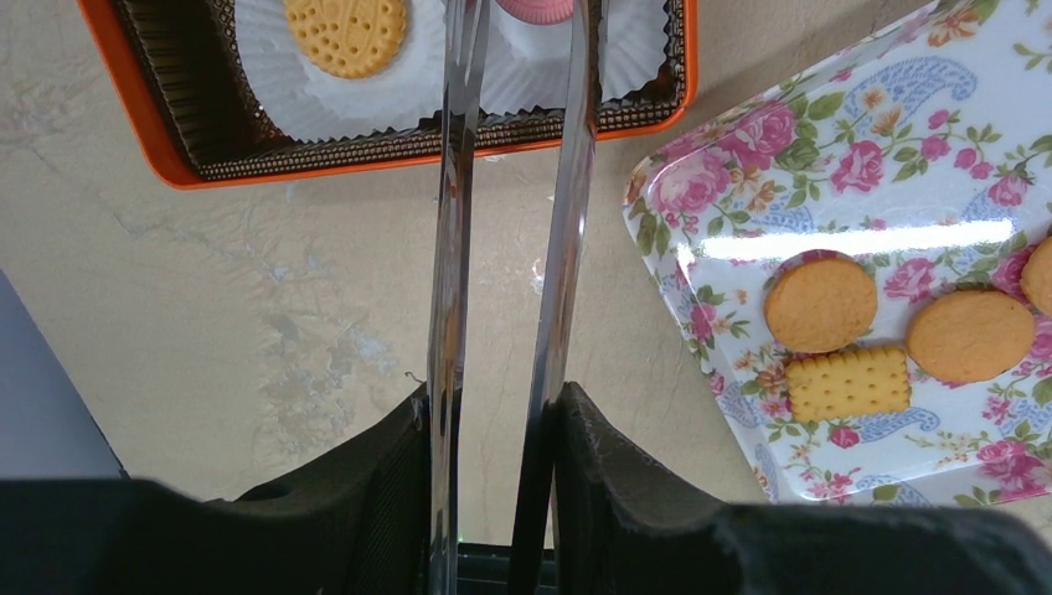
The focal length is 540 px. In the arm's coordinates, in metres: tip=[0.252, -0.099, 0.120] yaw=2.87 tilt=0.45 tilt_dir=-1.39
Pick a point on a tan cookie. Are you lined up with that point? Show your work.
Tan cookie: at (346, 31)
Spot straight below the gripper: (564, 263)
Error right in the picture ≈ -0.085 m
Error up in the picture ≈ 0.094 m
Picture right, in the arm's axes = (cos(yaw), sin(yaw)) = (cos(2.87), sin(2.87)) = (-0.963, 0.268)
Picture up, in the arm's axes = (-sin(yaw), cos(yaw)) = (-0.268, -0.963)
Move = error right × picture right + error up × picture up = -0.085 × (-0.963, 0.268) + 0.094 × (-0.268, -0.963) = (0.057, -0.113) m
Goal = tip + move = (0.252, -0.099) + (0.057, -0.113) = (0.309, -0.212) m
Length of the move = √(0.057² + (-0.113)²) = 0.127 m
Lined up (within 0.02 m)? 0.127 ≥ 0.02, so no
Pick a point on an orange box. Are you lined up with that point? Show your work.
Orange box: at (410, 143)
Spot straight below the gripper: (564, 263)
Error right in the picture ≈ -0.049 m
Error up in the picture ≈ 0.057 m
Picture right, in the arm's axes = (cos(yaw), sin(yaw)) = (cos(2.87), sin(2.87)) = (-0.963, 0.268)
Picture up, in the arm's axes = (-sin(yaw), cos(yaw)) = (-0.268, -0.963)
Move = error right × picture right + error up × picture up = -0.049 × (-0.963, 0.268) + 0.057 × (-0.268, -0.963) = (0.032, -0.068) m
Goal = tip + move = (0.252, -0.099) + (0.032, -0.068) = (0.284, -0.167) m
Length of the move = √(0.032² + (-0.068)²) = 0.075 m
Lined up (within 0.02 m)? 0.075 ≥ 0.02, so no
